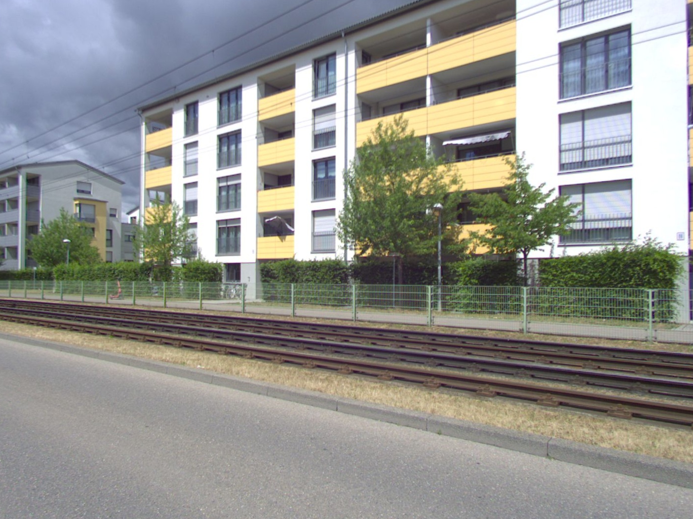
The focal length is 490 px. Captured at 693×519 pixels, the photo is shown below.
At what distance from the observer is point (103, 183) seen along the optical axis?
6029 centimetres

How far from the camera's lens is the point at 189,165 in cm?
3347

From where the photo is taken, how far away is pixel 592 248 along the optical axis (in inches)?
748

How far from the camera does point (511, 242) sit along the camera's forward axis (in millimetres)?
17222

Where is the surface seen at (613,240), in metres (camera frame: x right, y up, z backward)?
(9.65, 0.67, -18.78)

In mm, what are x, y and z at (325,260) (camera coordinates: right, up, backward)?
(-1145, -79, -26144)

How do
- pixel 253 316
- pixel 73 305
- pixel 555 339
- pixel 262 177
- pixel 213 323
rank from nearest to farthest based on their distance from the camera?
pixel 555 339 < pixel 213 323 < pixel 253 316 < pixel 73 305 < pixel 262 177

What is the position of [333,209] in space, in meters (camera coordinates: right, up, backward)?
(-0.71, 2.56, -26.11)

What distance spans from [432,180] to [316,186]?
9505 millimetres

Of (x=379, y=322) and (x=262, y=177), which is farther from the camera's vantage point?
(x=262, y=177)

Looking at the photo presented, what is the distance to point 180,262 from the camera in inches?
1317

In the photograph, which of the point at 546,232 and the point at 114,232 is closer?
the point at 546,232

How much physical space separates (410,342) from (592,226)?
11.9m

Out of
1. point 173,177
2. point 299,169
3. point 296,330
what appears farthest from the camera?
point 173,177

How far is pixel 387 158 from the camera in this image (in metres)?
20.6

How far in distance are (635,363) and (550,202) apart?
12602 mm

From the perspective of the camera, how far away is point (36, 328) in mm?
13320

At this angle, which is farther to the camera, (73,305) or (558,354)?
(73,305)

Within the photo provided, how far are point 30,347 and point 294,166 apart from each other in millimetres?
21938

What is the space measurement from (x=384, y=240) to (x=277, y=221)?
32.9ft

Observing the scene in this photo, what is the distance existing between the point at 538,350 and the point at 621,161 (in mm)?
11319

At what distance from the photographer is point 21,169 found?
5230 centimetres

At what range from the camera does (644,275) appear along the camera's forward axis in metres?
15.3
